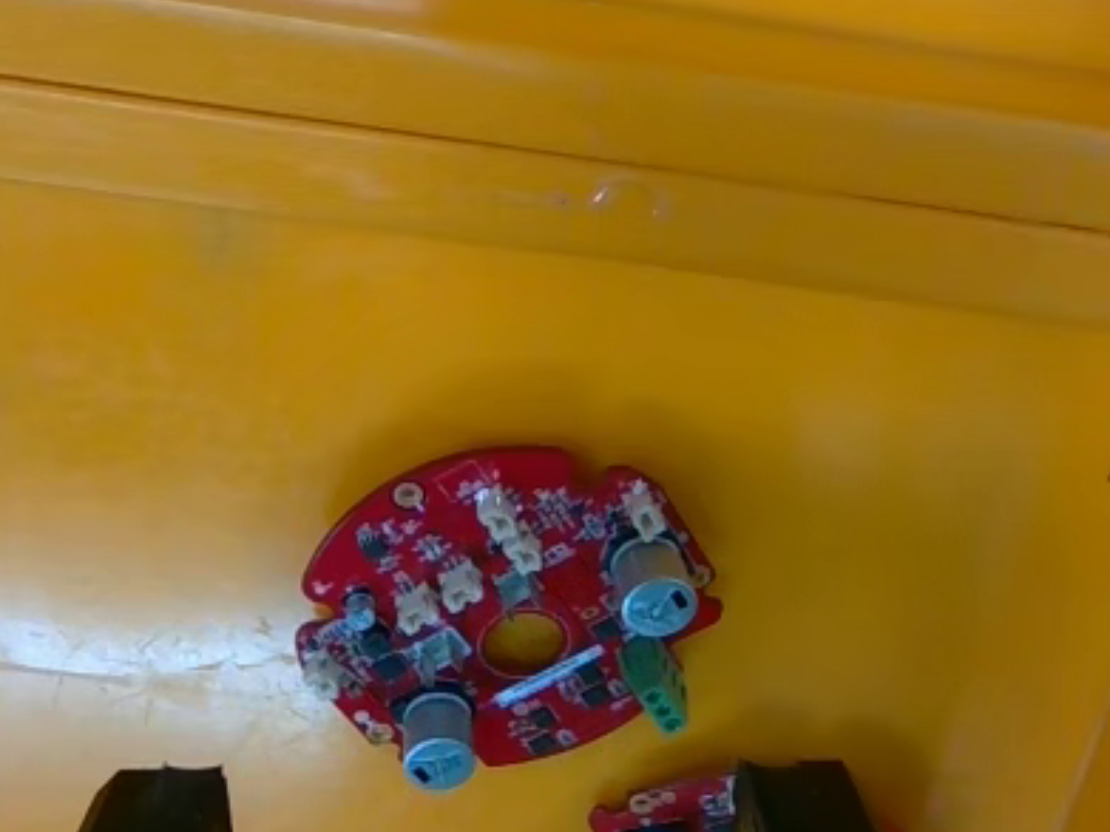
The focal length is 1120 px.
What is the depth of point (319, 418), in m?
0.245
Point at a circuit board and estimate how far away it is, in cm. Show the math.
Pixel: (424, 575)
Edges: (299, 656), (701, 555)
Span in the image = sqrt((701 - 299)^2 + (656 - 555)^2) = 414 px
Physical span: about 9.3 cm
Distance = focal length * physical span / span in the image = 1120 * 9.3 / 414 = 25.2 cm
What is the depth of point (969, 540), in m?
0.256
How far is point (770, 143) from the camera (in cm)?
16.3
